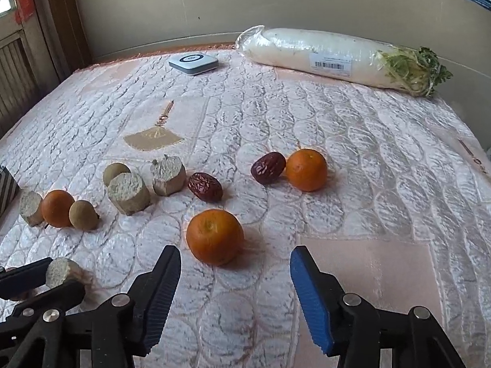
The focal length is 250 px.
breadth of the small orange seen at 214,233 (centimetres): 3
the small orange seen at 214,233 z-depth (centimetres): 14
